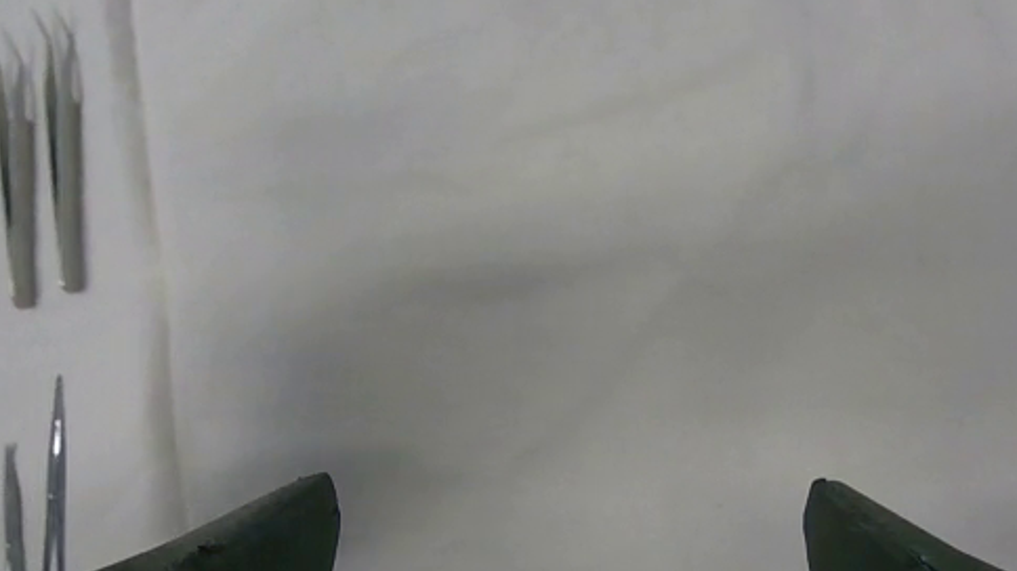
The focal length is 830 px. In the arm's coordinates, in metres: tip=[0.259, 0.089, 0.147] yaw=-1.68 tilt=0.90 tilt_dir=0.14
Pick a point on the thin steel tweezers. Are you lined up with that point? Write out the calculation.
Thin steel tweezers: at (55, 519)
Spot straight below the gripper: (706, 449)
Error right in the image: about -0.287 m
Error up in the image: about -0.036 m
Image right, in the arm's axes = (cos(yaw), sin(yaw)) = (cos(-1.68), sin(-1.68)) = (-0.109, -0.994)
Image up, in the arm's axes = (-sin(yaw), cos(yaw)) = (0.994, -0.109)
Move = error right * image right + error up * image up = -0.287 * (-0.109, -0.994) + (-0.036) * (0.994, -0.109) = (-0.005, 0.289) m
Target = tip + move = (0.259, 0.089) + (-0.005, 0.289) = (0.254, 0.378) m
Distance to move = sqrt((-0.005)^2 + 0.289^2) = 0.289 m
Lined up (within 0.02 m)? 0.289 >= 0.02, so no
